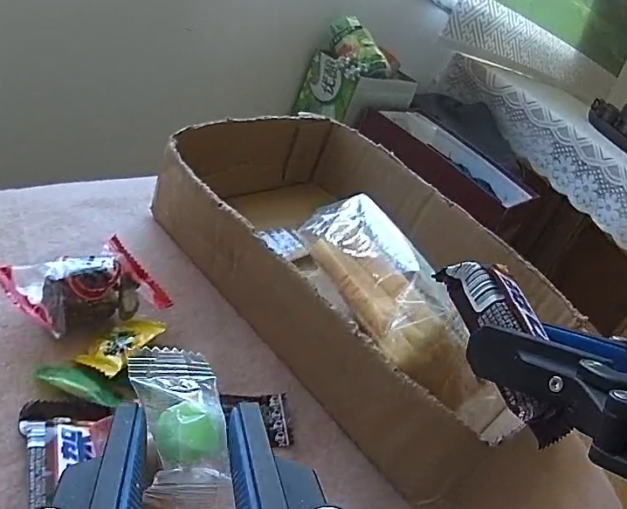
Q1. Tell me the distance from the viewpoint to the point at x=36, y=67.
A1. About 61.8 cm.

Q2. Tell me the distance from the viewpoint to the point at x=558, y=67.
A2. About 155.6 cm.

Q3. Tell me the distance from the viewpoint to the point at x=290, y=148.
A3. About 41.5 cm.

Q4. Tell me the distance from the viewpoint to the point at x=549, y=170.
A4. About 111.9 cm.

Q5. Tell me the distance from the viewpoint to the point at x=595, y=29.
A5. About 159.2 cm.

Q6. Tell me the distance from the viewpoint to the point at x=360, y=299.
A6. About 25.8 cm.

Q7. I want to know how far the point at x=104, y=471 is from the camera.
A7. About 8.5 cm.

